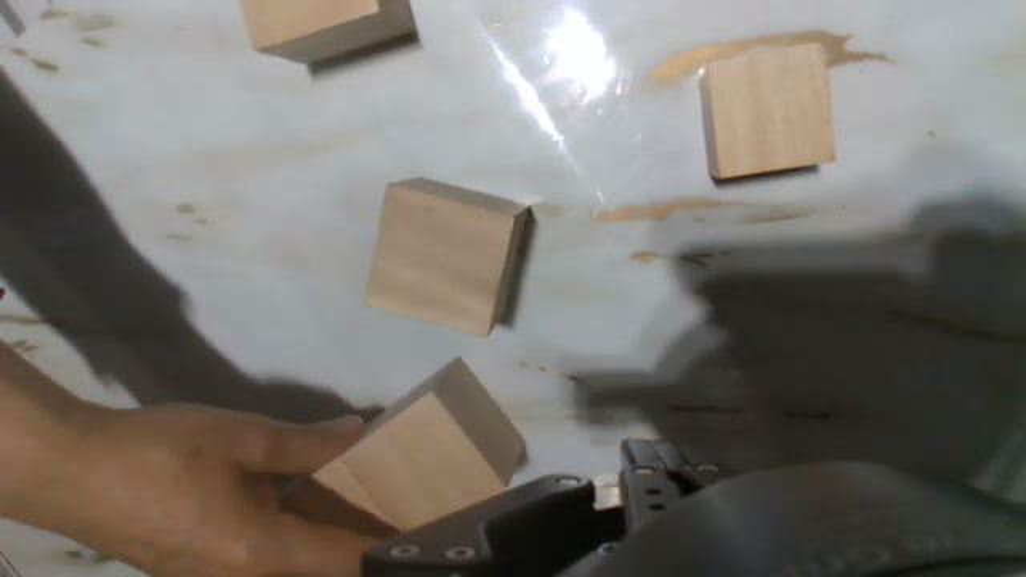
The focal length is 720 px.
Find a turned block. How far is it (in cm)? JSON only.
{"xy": [308, 31], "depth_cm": 31.6}
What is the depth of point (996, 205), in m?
0.350
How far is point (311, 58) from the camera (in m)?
0.367
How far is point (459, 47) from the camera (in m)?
0.368
